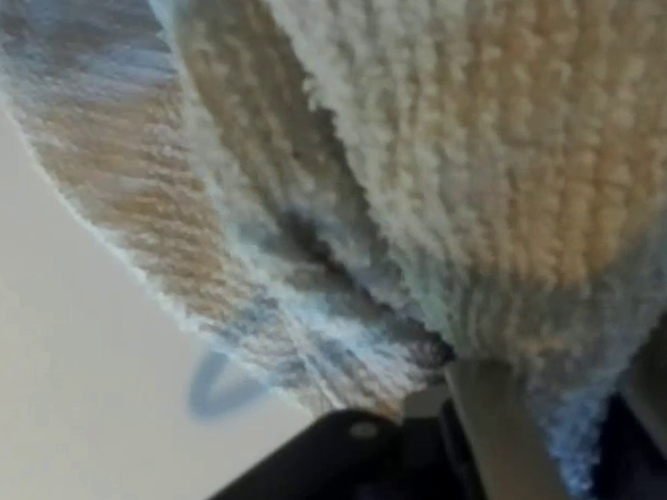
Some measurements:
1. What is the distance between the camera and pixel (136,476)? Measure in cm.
Estimated at 24.7 cm.
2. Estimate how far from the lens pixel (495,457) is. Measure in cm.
That's 9.9 cm.
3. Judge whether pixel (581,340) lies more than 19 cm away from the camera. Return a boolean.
False
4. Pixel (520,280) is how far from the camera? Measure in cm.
I'd estimate 11.7 cm.
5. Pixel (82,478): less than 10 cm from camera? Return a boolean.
False
